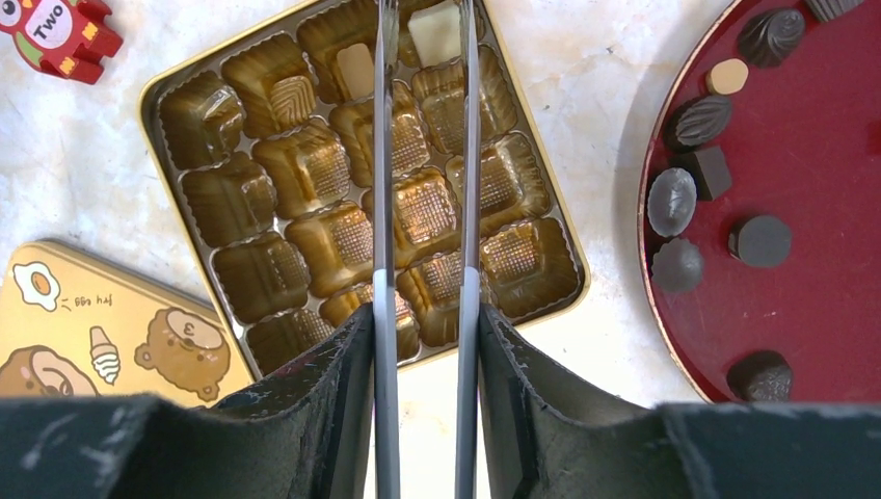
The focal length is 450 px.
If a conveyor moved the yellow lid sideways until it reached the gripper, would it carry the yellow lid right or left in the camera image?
right

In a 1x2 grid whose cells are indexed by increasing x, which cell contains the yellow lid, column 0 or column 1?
column 0

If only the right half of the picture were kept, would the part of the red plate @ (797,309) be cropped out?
no

